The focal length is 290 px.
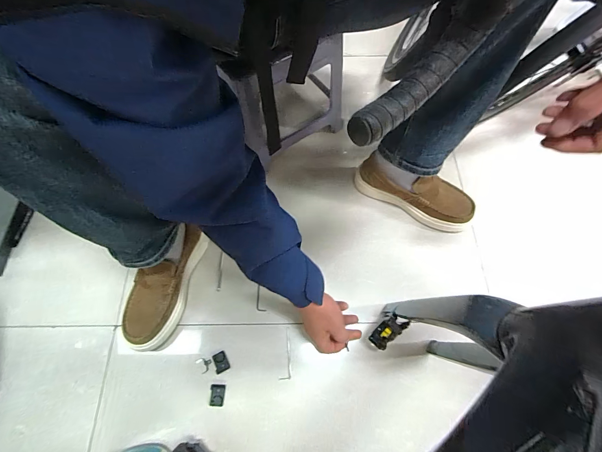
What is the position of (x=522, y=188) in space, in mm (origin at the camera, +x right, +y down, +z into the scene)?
(981, -165, 1309)

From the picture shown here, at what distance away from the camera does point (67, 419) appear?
527 mm

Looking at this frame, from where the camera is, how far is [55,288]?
24.40 inches

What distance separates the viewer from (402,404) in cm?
54.0

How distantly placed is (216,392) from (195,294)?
0.19 m

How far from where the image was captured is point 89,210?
344mm

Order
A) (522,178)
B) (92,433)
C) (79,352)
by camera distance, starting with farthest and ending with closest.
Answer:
1. (522,178)
2. (79,352)
3. (92,433)

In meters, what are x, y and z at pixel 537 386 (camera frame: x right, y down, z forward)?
(0.146, 0.099, 0.182)

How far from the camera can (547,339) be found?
193 millimetres

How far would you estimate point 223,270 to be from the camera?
639mm

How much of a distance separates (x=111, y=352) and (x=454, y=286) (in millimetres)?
705

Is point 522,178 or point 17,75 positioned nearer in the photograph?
point 17,75

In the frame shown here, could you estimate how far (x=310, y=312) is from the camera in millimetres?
478

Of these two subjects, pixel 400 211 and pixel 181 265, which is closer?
pixel 181 265

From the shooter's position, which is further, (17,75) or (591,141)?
(591,141)

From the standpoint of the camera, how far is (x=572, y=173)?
1169 millimetres

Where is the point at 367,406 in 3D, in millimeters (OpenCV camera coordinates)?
(122, 331, 541)

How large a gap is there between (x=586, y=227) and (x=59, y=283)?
1.66 metres

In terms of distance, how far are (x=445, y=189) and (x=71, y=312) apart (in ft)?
2.71

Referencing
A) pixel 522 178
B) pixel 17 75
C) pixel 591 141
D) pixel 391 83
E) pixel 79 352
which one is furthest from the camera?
pixel 522 178

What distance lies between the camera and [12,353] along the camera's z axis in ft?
1.86

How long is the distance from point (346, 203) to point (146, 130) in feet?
1.65

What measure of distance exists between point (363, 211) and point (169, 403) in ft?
1.82
